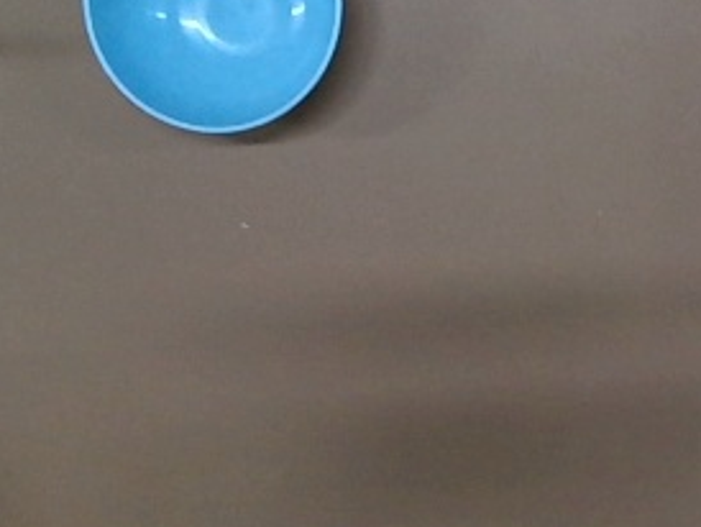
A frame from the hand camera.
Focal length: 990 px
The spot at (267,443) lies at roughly 61.3cm from the camera.
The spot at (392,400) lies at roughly 59.5cm from the camera.
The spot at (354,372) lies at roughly 59.6cm from the camera.
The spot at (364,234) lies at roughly 57.9cm from the camera.
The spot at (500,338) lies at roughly 57.6cm from the camera.
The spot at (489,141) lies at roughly 55.6cm from the camera.
